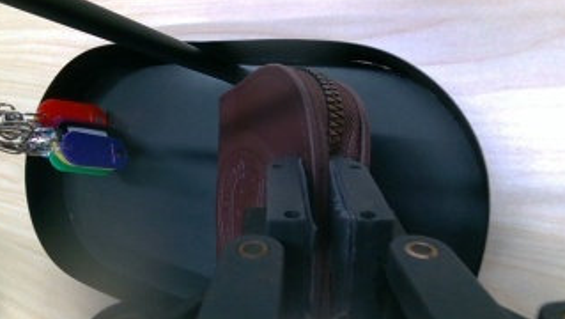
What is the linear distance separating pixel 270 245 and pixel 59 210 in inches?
10.74

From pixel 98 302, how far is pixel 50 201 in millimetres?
83

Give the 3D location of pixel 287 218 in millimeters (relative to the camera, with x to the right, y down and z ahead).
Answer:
(1, 12, 75)

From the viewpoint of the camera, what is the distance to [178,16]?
10.24 inches

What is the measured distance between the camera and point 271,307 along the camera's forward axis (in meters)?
0.055

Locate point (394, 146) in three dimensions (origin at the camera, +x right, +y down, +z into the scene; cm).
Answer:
(5.3, -0.6, 18.5)

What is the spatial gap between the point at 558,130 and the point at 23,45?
0.401 meters

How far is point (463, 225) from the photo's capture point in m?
0.169

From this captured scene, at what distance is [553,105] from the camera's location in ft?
0.529

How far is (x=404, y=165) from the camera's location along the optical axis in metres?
0.182

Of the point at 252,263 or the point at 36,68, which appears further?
the point at 36,68

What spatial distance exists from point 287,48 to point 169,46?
57 millimetres

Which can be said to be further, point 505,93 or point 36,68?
point 36,68

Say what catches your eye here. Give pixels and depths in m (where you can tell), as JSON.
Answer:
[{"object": "brown zipped leather pouch", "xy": [286, 130]}, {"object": "black oval tray", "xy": [133, 218], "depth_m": 0.262}]

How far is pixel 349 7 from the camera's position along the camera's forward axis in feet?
0.673

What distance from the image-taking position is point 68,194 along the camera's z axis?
0.964 feet

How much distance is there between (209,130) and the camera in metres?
0.236

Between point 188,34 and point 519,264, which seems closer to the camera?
point 519,264
